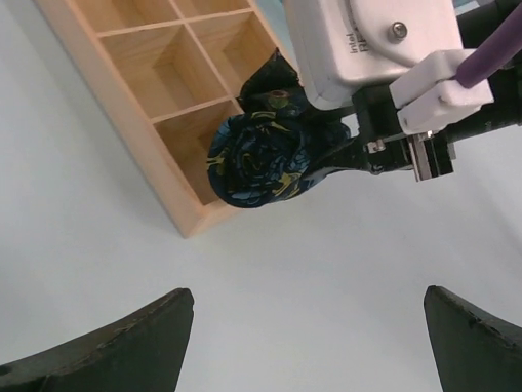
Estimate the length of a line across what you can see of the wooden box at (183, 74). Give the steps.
Physical size ~ 15.5 cm
Edge pixels: (111, 120), (266, 23)
Apparent size = sqrt((266 - 111)**2 + (120 - 23)**2) = 183 px
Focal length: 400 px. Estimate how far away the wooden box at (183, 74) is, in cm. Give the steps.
Distance from the camera = focal length * physical size / apparent size = 400 * 15.5 / 183 = 33.9 cm
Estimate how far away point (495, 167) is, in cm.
56.2
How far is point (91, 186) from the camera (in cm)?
29.3
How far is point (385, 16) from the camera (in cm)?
10.0
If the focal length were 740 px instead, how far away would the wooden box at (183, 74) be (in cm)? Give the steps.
Distance from the camera = focal length * physical size / apparent size = 740 * 15.5 / 183 = 62.7 cm
